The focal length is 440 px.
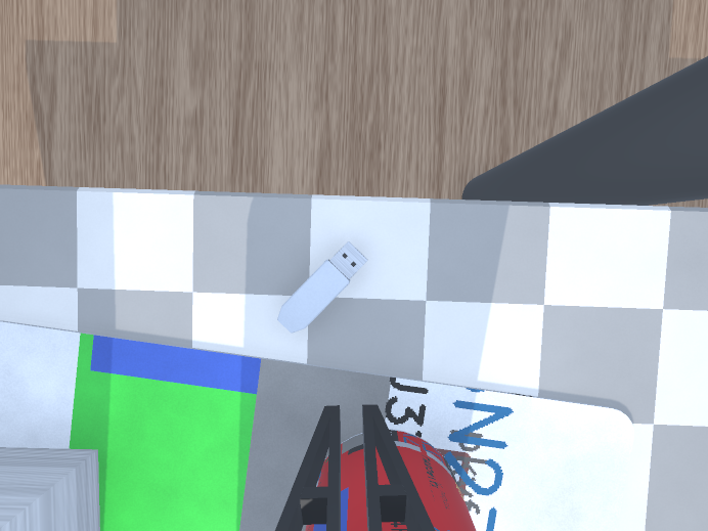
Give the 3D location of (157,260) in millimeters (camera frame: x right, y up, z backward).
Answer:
(-89, 2, -197)

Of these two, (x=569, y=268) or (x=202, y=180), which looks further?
(x=202, y=180)

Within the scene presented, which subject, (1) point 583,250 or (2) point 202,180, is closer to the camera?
(1) point 583,250

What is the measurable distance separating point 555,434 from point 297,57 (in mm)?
780

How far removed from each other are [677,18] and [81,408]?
3.441 feet

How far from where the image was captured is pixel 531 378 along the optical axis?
0.649 ft

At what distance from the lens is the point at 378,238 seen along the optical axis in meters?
0.20

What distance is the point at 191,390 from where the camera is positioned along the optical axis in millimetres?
199

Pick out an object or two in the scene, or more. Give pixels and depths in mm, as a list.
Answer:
- plug (320,289): 188 mm

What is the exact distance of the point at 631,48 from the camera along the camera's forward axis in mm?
788

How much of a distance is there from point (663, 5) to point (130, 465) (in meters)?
1.04

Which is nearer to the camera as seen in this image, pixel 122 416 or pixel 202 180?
pixel 122 416

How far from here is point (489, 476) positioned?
0.653 feet

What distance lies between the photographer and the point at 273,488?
201 millimetres

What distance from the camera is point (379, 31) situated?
793 millimetres

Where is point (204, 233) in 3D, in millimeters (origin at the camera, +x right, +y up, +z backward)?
(-67, 14, -196)

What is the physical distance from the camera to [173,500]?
202 millimetres

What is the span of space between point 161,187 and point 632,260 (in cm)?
80.4
